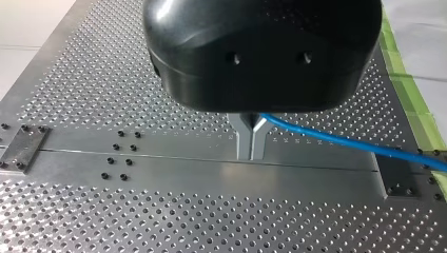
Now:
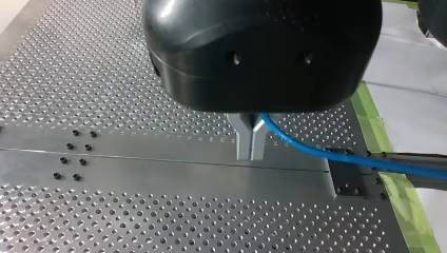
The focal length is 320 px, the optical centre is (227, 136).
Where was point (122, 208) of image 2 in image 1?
[168, 207]
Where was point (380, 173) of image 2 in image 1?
[433, 172]
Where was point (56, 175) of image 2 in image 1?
[104, 175]
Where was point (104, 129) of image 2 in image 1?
[148, 129]
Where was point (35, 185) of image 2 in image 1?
[84, 184]
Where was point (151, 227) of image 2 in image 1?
[197, 226]
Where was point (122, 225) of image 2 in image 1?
[169, 224]
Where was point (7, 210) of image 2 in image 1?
[60, 209]
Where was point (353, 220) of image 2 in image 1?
[406, 222]
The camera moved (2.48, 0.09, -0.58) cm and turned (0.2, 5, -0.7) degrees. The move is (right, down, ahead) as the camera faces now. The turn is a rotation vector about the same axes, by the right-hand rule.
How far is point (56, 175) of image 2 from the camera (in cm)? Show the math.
Match in image 1: (104, 175)
Lens distortion: small
Corrected for the turn = (104, 175) rotated by (-0.2, -5, 0.7) degrees = (70, 176)
Parallax in x = 70 - 56 = 14 px
Pixels from centre = 70 - 227 = -157 px
Depth = (focal length * move right - pixels from centre * move ahead) / parallax = (320 * 2.48 - (-157) * (-0.58)) / 14 = (793.6 - 91.06) / 14 = 702.54 / 14 = 50.2 cm
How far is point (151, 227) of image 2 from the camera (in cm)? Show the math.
Match in image 1: (197, 226)
Lens distortion: small
Corrected for the turn = (197, 226) rotated by (-0.2, -5, 0.7) degrees = (167, 228)
Parallax in x = 167 - 151 = 16 px
Pixels from centre = 167 - 227 = -60 px
Depth = (focal length * move right - pixels from centre * move ahead) / parallax = (320 * 2.48 - (-60) * (-0.58)) / 16 = (793.6 - 34.8) / 16 = 758.8 / 16 = 47.4 cm
